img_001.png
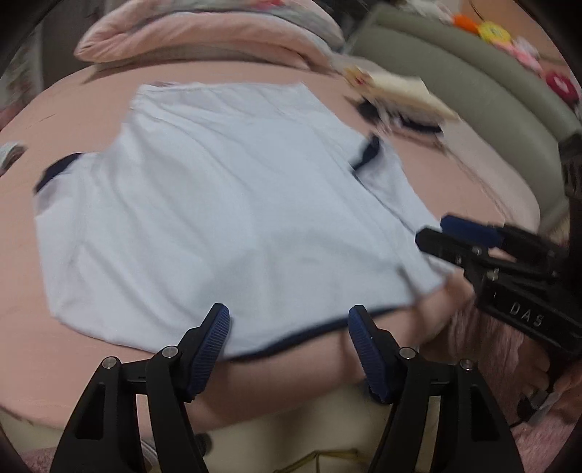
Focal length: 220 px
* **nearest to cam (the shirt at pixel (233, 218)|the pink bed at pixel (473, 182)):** the shirt
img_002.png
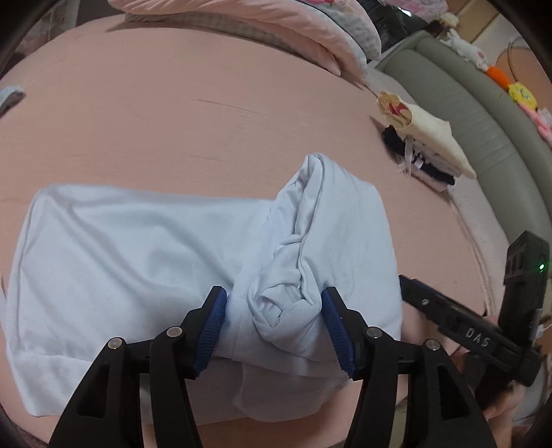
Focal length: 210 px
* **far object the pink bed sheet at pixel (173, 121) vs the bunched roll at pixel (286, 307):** the pink bed sheet
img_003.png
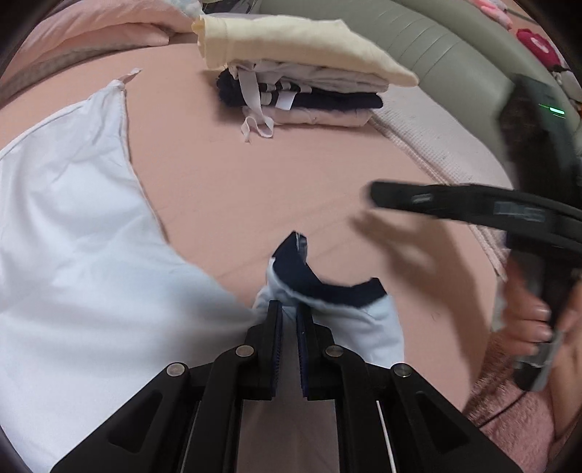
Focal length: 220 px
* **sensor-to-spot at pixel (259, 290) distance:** 4.7 in
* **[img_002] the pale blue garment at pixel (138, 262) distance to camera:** 4.1 in
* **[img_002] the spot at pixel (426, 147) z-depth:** 12.2 in
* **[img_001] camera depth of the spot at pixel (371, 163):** 9.0 in
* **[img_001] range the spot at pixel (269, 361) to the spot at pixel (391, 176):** 9.2 in
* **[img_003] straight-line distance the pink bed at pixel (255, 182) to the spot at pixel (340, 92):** 6.7 in
